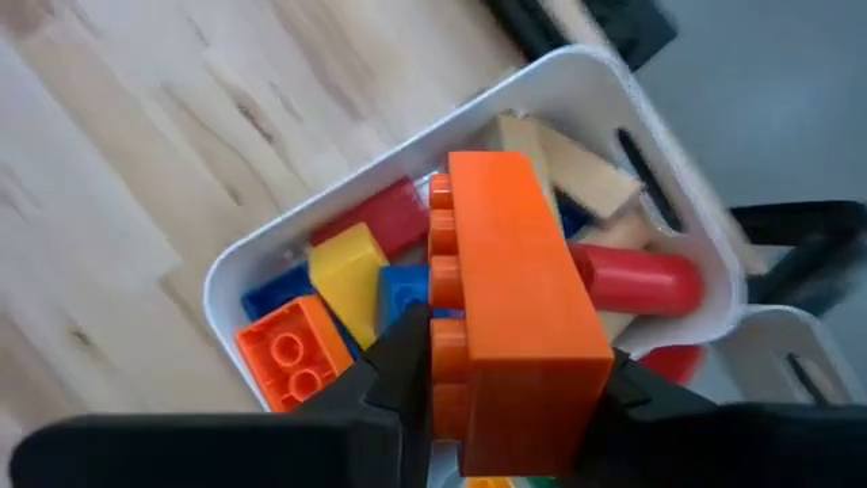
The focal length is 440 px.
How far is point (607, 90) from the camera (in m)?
0.187
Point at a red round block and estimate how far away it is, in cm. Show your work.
Location: (640, 282)
Edge pixels: (631, 313), (638, 251)
Size in the image = sqrt((638 - 631)**2 + (313 - 251)**2) = 62 px
True size ~ 2.8 cm
Distance from the camera = focal length * true size / size in the image = 440 * 2.8 / 62 = 19.9 cm
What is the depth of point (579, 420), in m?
0.072
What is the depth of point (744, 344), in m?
0.242
